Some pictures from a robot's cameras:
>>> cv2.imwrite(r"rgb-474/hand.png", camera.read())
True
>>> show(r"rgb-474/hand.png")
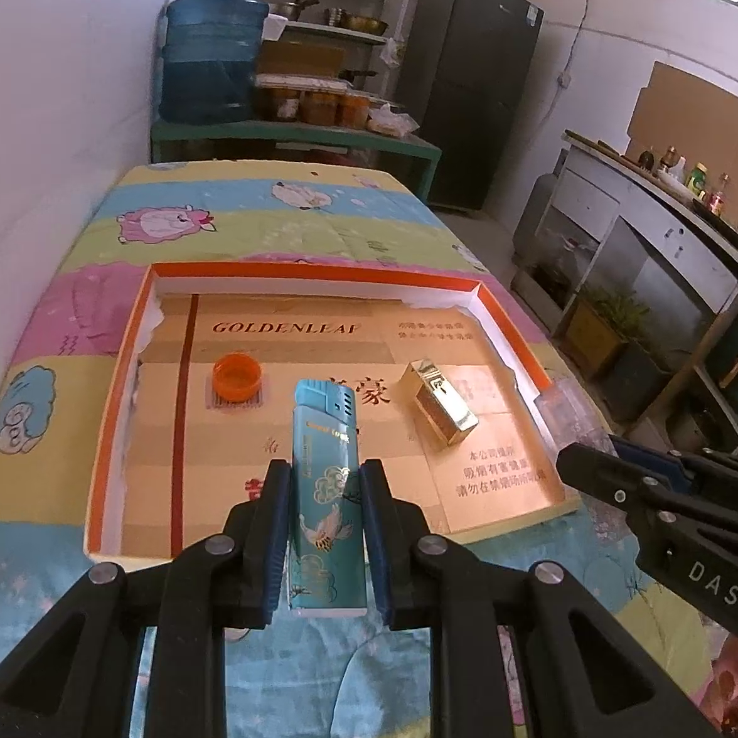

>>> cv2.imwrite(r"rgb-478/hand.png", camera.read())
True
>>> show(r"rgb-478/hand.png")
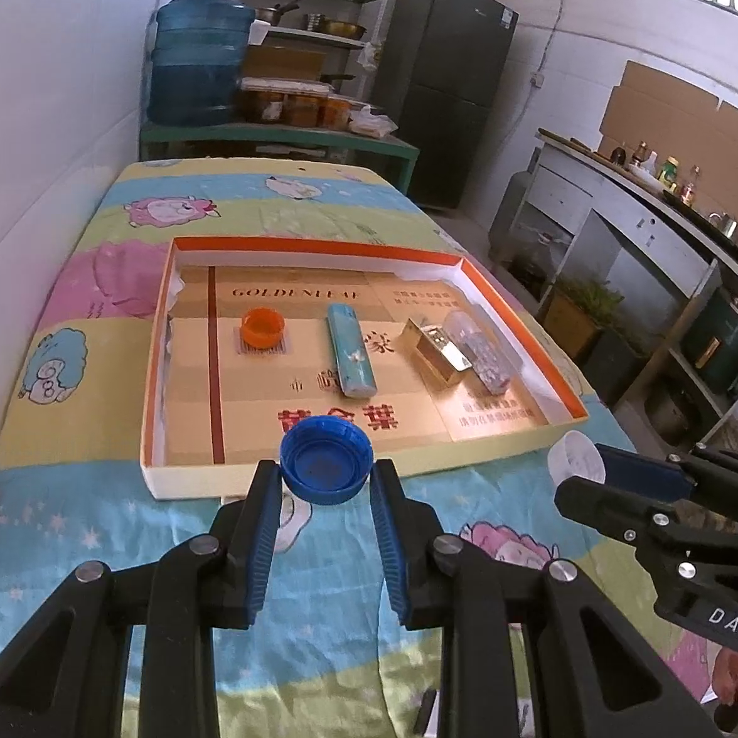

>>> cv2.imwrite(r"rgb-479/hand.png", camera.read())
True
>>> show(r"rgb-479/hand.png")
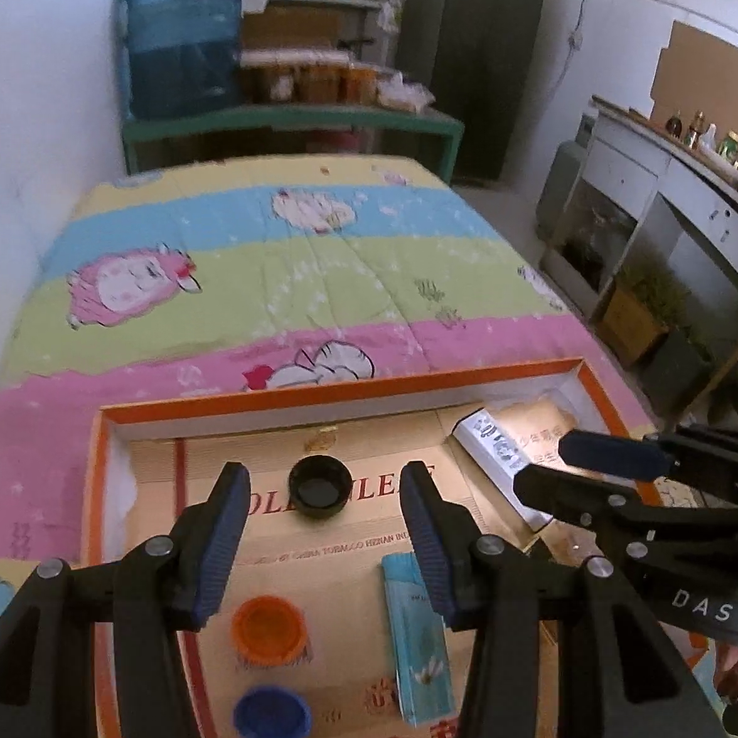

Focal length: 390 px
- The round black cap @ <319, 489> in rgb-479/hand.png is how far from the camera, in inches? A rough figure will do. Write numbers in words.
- seven inches
